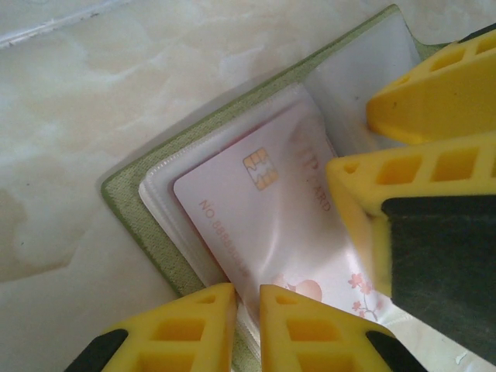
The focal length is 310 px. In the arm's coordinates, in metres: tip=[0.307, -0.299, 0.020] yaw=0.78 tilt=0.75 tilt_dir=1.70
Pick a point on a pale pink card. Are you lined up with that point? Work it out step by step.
Pale pink card: at (256, 225)
Going straight down, the gripper lands at: (244, 299)
Gap right in the image ≈ 0.003 m
Gap up in the image ≈ 0.023 m
Image right, in the arm's axes = (cos(yaw), sin(yaw)) = (cos(0.78), sin(0.78)) = (0.711, 0.703)
Image up, in the arm's axes = (-sin(yaw), cos(yaw)) = (-0.703, 0.711)
Move = gap right · image right + gap up · image up = 0.003 · (0.711, 0.703) + 0.023 · (-0.703, 0.711) = (-0.014, 0.018) m
New position = tip + move = (0.307, -0.299) + (-0.014, 0.018) = (0.293, -0.281) m
Distance to move = √((-0.014)² + 0.018²) = 0.023 m
Lined up (within 0.02 m)? 0.023 ≥ 0.02, so no
